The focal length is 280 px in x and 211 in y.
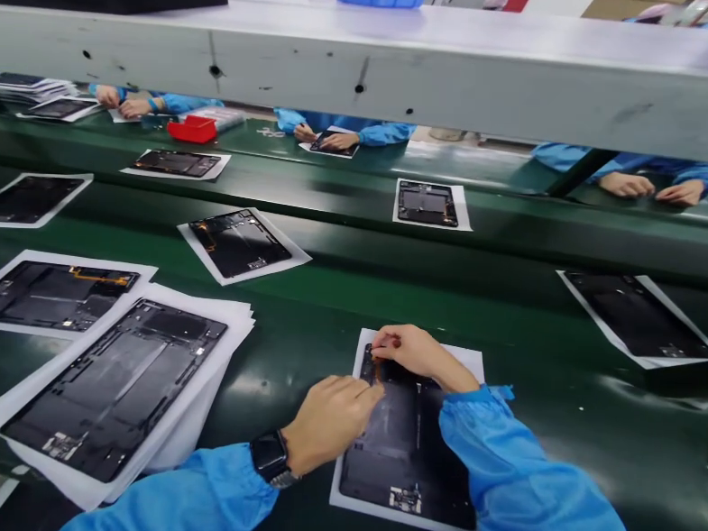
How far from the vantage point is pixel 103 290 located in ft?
1.440

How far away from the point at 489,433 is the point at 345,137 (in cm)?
100.0

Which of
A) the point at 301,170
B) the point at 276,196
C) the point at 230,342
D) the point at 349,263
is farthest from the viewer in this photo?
the point at 301,170

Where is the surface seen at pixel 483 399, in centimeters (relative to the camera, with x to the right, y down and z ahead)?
(14.1, 19.9, 34.8)

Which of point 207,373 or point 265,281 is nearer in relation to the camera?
point 207,373

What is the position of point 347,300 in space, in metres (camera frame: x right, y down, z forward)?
(-0.016, 0.085, 0.522)

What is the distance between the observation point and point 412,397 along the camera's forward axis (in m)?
0.435

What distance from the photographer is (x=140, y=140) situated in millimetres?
811

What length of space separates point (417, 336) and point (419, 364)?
5.0cm

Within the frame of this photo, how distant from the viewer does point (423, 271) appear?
615 millimetres

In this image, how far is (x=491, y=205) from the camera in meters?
0.854

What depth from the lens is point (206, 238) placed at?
22.67 inches

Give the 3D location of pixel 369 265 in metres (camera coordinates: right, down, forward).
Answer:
(0.026, 0.000, 0.600)

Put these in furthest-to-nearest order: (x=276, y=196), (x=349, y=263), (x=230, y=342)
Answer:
1. (x=276, y=196)
2. (x=349, y=263)
3. (x=230, y=342)

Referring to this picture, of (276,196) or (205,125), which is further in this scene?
(205,125)

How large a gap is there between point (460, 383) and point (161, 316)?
0.425m

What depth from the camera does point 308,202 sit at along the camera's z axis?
2.365 feet

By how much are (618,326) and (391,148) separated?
2.858 feet

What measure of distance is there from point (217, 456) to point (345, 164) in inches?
36.90

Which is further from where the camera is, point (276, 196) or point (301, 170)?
point (301, 170)

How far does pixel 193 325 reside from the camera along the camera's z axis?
38.2 centimetres

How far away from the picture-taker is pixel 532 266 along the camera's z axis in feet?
2.318

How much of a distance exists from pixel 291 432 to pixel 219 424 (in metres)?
0.136
